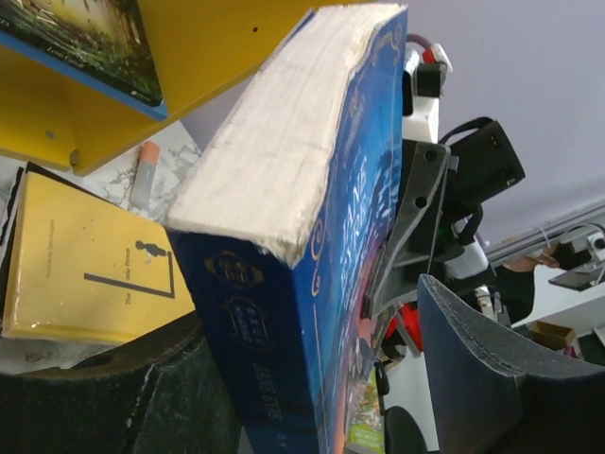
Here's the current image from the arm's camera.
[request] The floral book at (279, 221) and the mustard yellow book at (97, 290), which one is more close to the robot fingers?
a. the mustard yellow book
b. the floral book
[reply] b. the floral book
